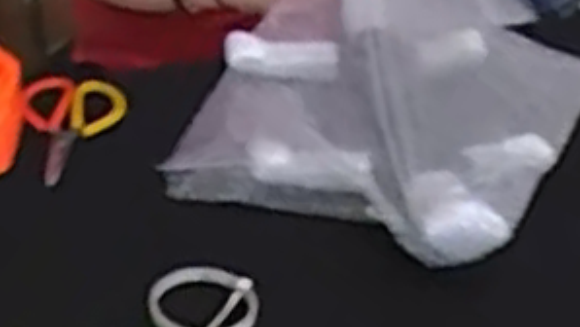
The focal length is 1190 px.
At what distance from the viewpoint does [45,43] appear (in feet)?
6.385

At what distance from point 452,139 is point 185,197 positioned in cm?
25.1

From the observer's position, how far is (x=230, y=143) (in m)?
1.093

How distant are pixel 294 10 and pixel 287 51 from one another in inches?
2.88

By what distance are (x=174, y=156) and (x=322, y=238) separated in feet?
0.548

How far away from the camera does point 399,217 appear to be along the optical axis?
3.340ft

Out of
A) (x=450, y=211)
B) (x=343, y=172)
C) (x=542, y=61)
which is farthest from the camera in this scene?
(x=542, y=61)

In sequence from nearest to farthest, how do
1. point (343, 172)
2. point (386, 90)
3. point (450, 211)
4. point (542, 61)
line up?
1. point (450, 211)
2. point (343, 172)
3. point (386, 90)
4. point (542, 61)

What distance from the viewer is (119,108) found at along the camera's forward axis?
115.9 centimetres

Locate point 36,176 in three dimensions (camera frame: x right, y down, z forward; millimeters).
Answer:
(-230, 11, 1072)

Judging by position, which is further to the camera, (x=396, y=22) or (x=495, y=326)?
(x=396, y=22)

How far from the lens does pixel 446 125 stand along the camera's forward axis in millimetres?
1113

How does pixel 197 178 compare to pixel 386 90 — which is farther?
pixel 386 90

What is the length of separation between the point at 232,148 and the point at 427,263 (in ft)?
0.711

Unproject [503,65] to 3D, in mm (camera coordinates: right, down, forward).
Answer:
(218, -100, 1224)

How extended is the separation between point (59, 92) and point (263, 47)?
21.4 cm

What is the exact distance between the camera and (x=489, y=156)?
107.8cm

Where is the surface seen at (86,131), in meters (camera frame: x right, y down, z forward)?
(-0.195, -0.031, 1.137)

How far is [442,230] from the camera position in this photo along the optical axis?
0.942 meters

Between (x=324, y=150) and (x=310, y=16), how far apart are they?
27.1 cm

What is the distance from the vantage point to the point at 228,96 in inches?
45.65

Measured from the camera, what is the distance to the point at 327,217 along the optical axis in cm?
103.4

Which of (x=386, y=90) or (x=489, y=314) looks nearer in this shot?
(x=489, y=314)
